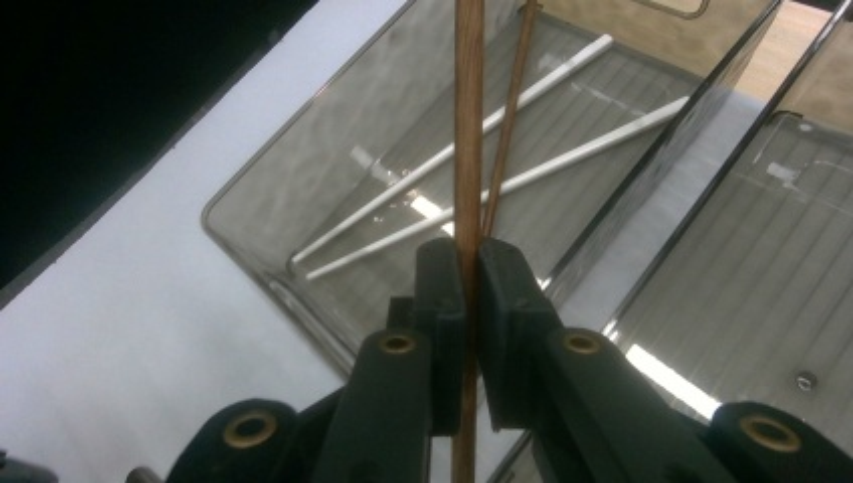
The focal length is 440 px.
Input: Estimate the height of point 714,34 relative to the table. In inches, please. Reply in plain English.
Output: Relative to the table, the height of point 714,34 is 1.0 inches.
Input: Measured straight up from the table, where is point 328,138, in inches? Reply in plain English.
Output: Measured up from the table, point 328,138 is at 1.9 inches.
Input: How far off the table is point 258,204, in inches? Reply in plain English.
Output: Measured up from the table, point 258,204 is at 2.0 inches.
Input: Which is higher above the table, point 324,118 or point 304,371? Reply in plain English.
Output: Of point 324,118 and point 304,371, point 324,118 is higher.
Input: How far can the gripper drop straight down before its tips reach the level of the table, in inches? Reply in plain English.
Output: The tool tip's height over the table is 5.2 inches.
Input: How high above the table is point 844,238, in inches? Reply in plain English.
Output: Point 844,238 is 0.0 inches above the table.
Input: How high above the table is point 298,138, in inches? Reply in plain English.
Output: Relative to the table, the height of point 298,138 is 2.5 inches.
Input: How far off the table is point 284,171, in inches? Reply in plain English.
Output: Measured up from the table, point 284,171 is at 2.1 inches.
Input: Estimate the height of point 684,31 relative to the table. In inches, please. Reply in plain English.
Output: Measured up from the table, point 684,31 is at 0.9 inches.
